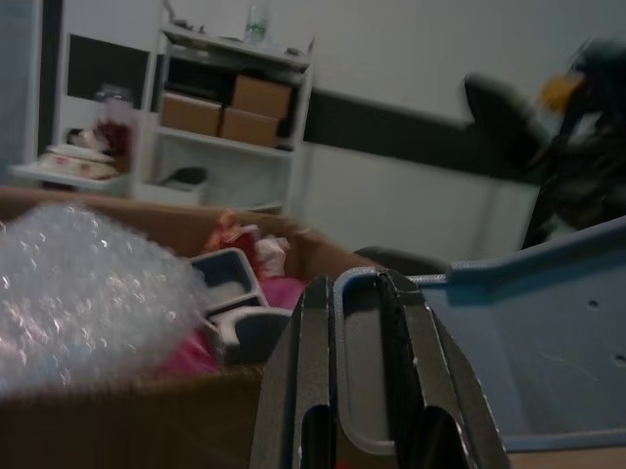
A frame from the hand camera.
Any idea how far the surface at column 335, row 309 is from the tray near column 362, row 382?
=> I'd say 19 millimeters.
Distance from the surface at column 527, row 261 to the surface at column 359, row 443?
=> Best guess: 82 millimeters.
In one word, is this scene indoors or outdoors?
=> Indoors
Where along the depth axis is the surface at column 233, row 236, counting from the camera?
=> The camera is 412 millimeters from the surface at column 233, row 236.
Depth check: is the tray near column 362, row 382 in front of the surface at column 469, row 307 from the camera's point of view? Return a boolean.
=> true
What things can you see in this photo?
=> A gripper, a cardboard box holding bubble wrap and assorted items, a pale blue plastic bin, and a white shelf with brown boxes.
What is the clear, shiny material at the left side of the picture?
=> Bubble wrap
